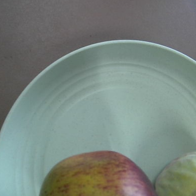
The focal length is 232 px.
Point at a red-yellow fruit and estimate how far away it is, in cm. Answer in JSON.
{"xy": [97, 181], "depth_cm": 13.5}
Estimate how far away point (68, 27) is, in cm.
23.4
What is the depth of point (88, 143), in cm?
21.5
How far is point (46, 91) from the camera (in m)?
0.203
